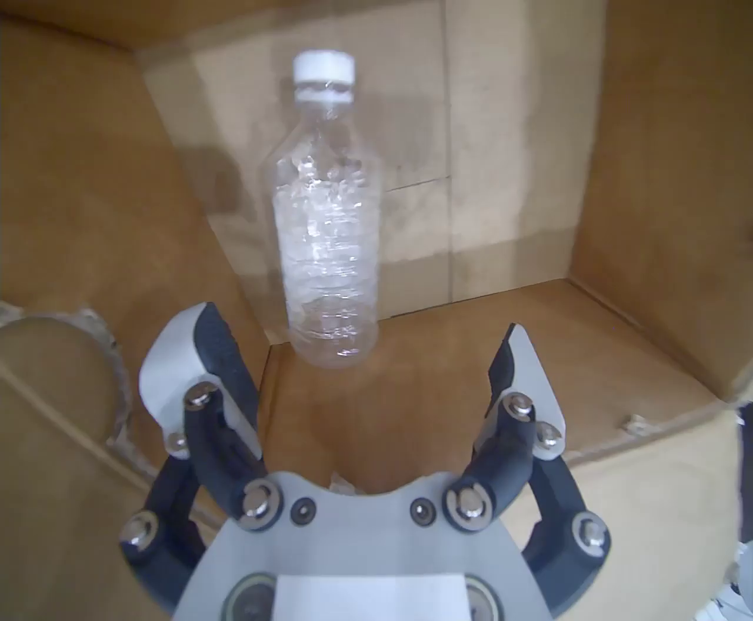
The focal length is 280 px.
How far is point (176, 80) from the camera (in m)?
0.156
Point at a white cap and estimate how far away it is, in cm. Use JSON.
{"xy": [312, 65], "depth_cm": 12.9}
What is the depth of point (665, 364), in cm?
16.9
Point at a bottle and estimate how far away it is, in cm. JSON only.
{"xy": [325, 175], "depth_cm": 15.0}
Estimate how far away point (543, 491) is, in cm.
7.4
